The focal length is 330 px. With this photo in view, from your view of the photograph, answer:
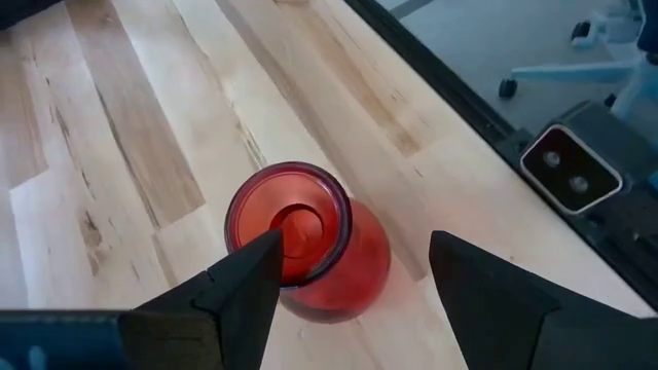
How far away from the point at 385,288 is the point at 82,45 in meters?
0.356

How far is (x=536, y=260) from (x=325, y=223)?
150mm

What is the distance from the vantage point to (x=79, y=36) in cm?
32.4

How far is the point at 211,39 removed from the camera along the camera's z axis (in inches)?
11.81

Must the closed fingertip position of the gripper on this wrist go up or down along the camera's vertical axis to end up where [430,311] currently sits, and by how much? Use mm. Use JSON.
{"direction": "down", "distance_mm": 52}

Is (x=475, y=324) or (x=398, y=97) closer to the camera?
(x=475, y=324)

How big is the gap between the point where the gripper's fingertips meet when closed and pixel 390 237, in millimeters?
104

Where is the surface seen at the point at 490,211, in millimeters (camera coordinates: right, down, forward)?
(100, 14, 208)

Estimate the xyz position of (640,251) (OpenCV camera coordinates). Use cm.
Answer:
(17.5, 3.6, 18.7)

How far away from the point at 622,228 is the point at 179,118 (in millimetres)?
312

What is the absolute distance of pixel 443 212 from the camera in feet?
0.694

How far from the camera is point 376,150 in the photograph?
23.5 cm

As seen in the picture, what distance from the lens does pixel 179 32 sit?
0.309 meters

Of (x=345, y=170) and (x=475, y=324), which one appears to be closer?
(x=475, y=324)

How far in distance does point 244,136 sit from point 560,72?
1.182 m

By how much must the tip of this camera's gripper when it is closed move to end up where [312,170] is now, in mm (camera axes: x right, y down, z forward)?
(-17, -25, 7)

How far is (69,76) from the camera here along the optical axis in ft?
0.993

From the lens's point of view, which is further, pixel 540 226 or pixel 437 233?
pixel 540 226

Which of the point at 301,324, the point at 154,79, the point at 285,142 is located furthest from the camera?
the point at 154,79

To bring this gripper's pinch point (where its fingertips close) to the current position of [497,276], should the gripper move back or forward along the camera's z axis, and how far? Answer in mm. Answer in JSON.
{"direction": "back", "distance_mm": 37}

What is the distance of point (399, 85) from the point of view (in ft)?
0.835

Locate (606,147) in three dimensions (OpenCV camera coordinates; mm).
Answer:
(133, -20, 159)

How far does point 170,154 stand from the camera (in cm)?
25.5

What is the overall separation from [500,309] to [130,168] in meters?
0.268

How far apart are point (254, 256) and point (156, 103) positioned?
248 millimetres

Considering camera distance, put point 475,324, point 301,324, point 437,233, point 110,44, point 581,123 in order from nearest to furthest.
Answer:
point 475,324
point 437,233
point 581,123
point 301,324
point 110,44

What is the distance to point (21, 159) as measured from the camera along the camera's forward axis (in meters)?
0.271
